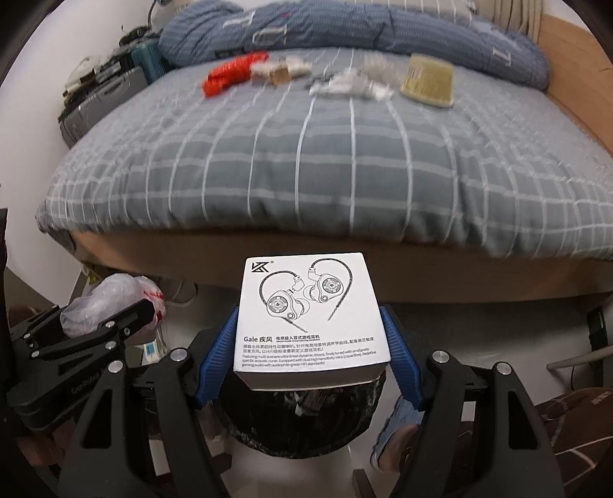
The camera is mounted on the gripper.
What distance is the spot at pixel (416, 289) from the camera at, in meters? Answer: Depth: 0.334 meters.
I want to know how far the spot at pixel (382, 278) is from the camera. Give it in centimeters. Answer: Close to 31.5 centimeters.
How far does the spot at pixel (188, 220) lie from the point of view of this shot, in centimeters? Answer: Somewhere near 22.5 centimeters.
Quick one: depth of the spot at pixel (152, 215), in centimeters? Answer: It's roughly 23.5 centimeters from the lens.
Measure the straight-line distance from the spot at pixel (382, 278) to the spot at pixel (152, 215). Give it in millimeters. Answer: roughly 312 millimeters
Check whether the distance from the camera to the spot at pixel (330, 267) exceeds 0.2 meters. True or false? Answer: False.
